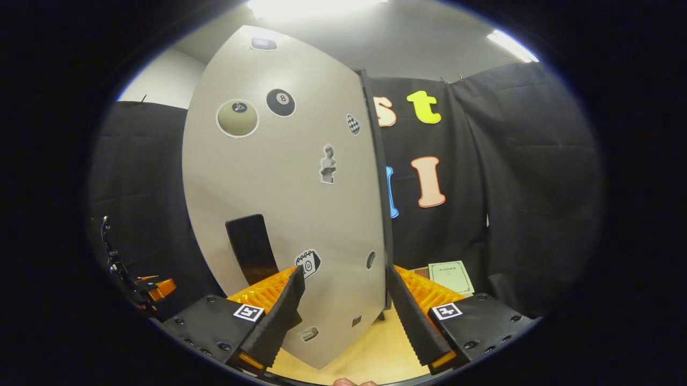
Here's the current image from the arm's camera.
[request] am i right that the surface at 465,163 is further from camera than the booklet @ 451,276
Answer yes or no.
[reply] yes
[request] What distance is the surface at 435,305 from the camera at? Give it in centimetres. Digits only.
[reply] 7.3
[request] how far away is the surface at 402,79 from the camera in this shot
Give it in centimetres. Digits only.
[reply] 86.7
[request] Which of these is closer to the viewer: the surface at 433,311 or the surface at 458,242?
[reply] surface at 433,311
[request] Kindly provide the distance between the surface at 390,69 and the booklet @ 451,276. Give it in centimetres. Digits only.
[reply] 146.5
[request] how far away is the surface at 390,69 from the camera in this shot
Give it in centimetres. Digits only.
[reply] 88.3
